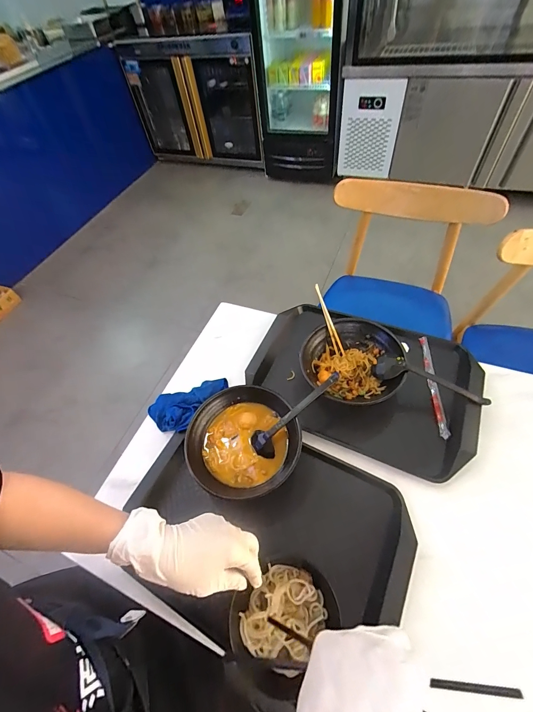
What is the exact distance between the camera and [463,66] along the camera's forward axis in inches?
66.81

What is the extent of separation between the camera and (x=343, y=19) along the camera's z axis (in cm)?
173.7

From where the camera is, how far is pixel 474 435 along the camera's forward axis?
52.7cm

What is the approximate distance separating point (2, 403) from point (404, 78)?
2824mm

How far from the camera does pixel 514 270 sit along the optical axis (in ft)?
2.836

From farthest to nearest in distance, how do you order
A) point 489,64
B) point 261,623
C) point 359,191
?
point 489,64, point 359,191, point 261,623

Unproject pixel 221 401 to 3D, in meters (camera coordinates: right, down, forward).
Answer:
(-0.083, 0.083, 0.569)

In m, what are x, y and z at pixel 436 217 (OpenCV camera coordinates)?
(0.522, -0.424, 0.947)

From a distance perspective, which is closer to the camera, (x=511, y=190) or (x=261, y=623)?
(x=261, y=623)

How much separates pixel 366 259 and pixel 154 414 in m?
1.546

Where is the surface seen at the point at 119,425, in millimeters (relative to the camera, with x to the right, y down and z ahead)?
(-730, 345, 1544)

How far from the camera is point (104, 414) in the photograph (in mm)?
1561

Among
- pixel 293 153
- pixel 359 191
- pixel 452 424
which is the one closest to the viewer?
pixel 452 424

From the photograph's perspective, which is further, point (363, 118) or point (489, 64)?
point (363, 118)

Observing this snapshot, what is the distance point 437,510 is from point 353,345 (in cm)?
31.6

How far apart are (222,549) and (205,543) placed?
0.063 feet

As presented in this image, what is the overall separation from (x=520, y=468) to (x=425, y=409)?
157mm

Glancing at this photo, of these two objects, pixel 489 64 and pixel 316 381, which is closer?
pixel 316 381

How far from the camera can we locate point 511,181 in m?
2.009

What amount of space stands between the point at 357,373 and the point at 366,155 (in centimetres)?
228.9

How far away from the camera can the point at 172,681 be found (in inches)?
17.49

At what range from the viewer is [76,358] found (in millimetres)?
1888

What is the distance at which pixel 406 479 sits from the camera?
1.690 ft
